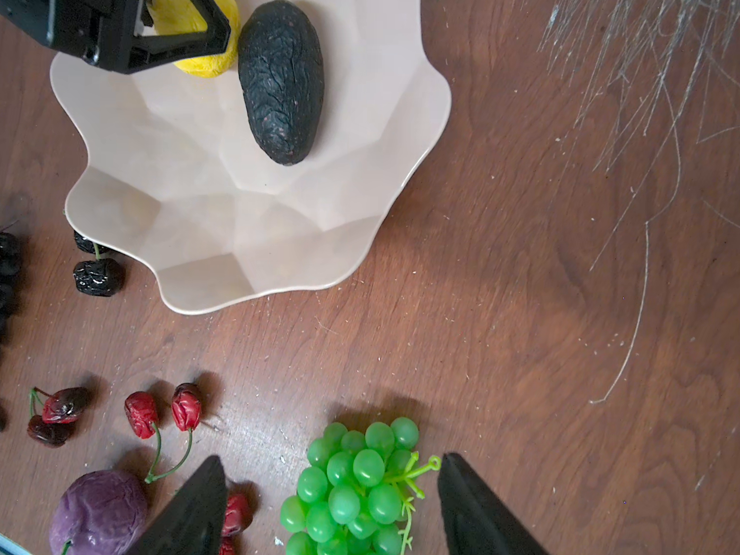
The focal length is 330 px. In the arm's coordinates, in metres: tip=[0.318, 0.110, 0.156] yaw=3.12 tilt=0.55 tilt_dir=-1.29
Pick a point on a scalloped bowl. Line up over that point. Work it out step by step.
Scalloped bowl: at (241, 227)
Where the gripper would land: (367, 369)
Offset right in the image ≈ -0.092 m
Offset up in the image ≈ 0.098 m
Image right, in the arm's axes = (cos(yaw), sin(yaw)) = (cos(3.12), sin(3.12)) = (-1.000, 0.022)
Image up, in the arm's axes = (-sin(yaw), cos(yaw)) = (-0.022, -1.000)
Move = offset right · image right + offset up · image up = -0.092 · (-1.000, 0.022) + 0.098 · (-0.022, -1.000) = (0.090, -0.100) m
Goal = tip + move = (0.318, 0.110) + (0.090, -0.100) = (0.408, 0.010) m
Distance to move = √(0.090² + (-0.100)²) = 0.135 m
Lined up before moving (within 0.02 m)? 0.135 ≥ 0.02, so no
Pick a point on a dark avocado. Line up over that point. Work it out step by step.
Dark avocado: at (277, 49)
Where the gripper would land: (367, 369)
Offset right in the image ≈ -0.047 m
Offset up in the image ≈ 0.186 m
Image right, in the arm's axes = (cos(yaw), sin(yaw)) = (cos(3.12), sin(3.12)) = (-1.000, 0.022)
Image up, in the arm's axes = (-sin(yaw), cos(yaw)) = (-0.022, -1.000)
Move = offset right · image right + offset up · image up = -0.047 · (-1.000, 0.022) + 0.186 · (-0.022, -1.000) = (0.043, -0.187) m
Goal = tip + move = (0.318, 0.110) + (0.043, -0.187) = (0.361, -0.077) m
Distance to move = √(0.043² + (-0.187)²) = 0.192 m
Lined up before moving (within 0.02 m)? 0.192 ≥ 0.02, so no
